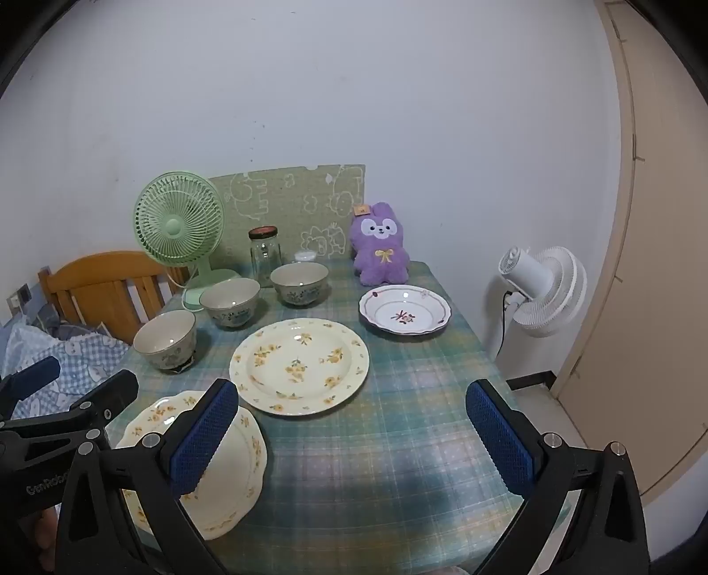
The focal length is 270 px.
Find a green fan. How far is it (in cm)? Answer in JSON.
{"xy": [178, 208], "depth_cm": 43.9}
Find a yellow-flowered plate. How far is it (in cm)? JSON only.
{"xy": [303, 366], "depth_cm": 41.5}
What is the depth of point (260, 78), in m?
0.501
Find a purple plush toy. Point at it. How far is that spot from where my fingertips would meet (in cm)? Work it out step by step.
Where the fingertips would meet: at (354, 378), depth ≈ 12.9 cm
Purple plush toy: at (382, 260), depth ≈ 63.5 cm
Forward = object depth - fingertip depth = 63.5 - 12.9 = 50.6 cm
Right of the fingertips ≈ 7.0 cm
Down from the fingertips ≈ -13.7 cm
Distance = sqrt(forward^2 + right^2 + down^2) = sqrt(50.6^2 + 7.0^2 + (-13.7)^2) = 52.9 cm
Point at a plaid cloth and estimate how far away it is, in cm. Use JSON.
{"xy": [387, 482], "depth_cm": 25.4}
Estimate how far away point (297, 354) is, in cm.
43.5
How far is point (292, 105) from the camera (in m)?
0.555
